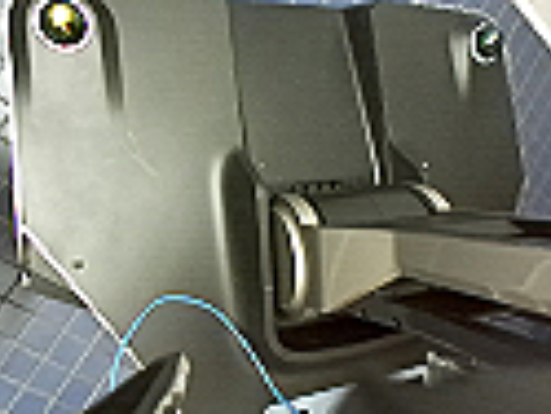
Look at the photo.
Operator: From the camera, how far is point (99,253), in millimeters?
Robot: Roughly 367mm
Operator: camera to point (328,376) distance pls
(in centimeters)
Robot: Roughly 44.6cm
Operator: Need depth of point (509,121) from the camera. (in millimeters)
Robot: Roughly 578mm
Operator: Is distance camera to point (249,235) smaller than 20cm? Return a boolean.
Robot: False
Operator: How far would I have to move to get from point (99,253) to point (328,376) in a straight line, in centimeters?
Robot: Roughly 28.4cm
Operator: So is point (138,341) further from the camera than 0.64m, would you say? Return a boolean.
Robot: False
